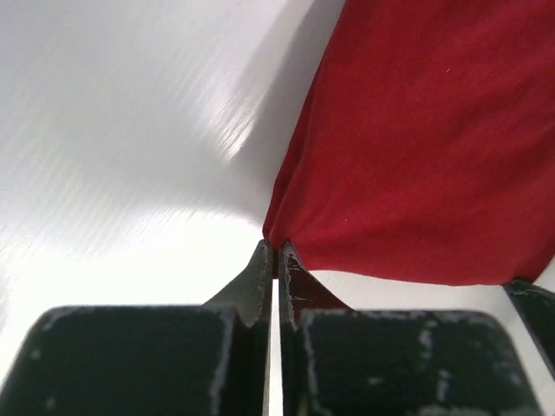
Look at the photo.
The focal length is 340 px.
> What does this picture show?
A dark two-fingered gripper is at the corner of a piece of red fabric on a pale, shiny surface, with another dark object touching the fabric at the right.
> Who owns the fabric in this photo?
The photo can't tell us.
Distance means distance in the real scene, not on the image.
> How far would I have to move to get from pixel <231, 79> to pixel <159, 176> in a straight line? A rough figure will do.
Roughly 2 inches.
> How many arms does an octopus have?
An octopus has eight arms.
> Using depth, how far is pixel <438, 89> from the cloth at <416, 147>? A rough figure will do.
Roughly 1 inch.
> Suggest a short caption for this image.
Gripper at the fabric's corner
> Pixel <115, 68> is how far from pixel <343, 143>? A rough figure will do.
Roughly 4 inches.
